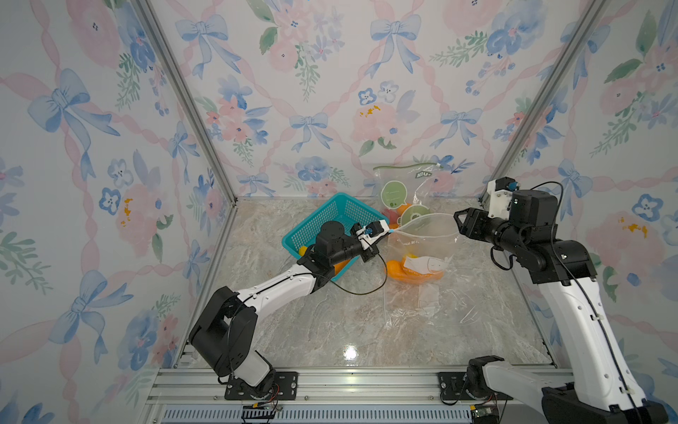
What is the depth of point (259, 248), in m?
1.059
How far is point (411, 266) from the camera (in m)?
0.842
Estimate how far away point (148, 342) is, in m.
0.736
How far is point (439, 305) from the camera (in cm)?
89.7
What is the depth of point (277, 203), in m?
1.219
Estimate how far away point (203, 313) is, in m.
0.467
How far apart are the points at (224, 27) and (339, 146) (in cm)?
50.8
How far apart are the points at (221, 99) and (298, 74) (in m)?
0.289
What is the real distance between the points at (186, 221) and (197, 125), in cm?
34.5
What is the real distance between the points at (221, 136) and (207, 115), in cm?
8.7
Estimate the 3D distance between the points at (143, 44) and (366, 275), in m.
0.967
